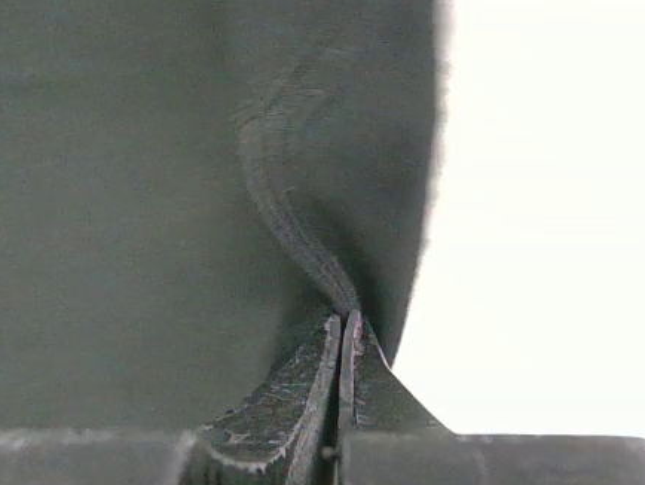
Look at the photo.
Distance from camera: which is greater, the surface at (300, 116) or the surface at (397, 339)? the surface at (397, 339)
If you measured straight from the surface at (397, 339) to the surface at (300, 116) with a ruler, what would you get (centimeters)? about 8.3 cm
Distance of the surface at (112, 51) from the lens (centimeters)? about 15.7 cm
What's the camera's distance to the surface at (409, 119) (centimeters)? about 17.2 cm
How far away from the viewer does the surface at (385, 158) sit (centimeters)? about 17.2 cm
